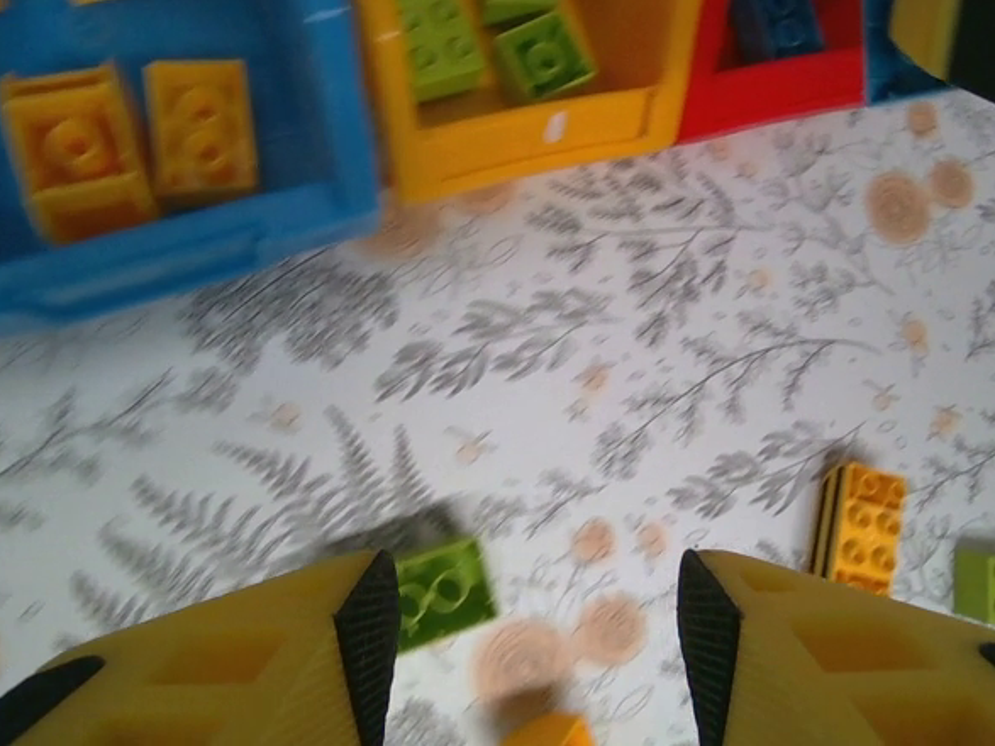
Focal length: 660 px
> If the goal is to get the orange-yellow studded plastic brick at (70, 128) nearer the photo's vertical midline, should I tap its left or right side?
left
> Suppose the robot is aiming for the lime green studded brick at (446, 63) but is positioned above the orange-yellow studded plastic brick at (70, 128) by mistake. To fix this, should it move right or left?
right
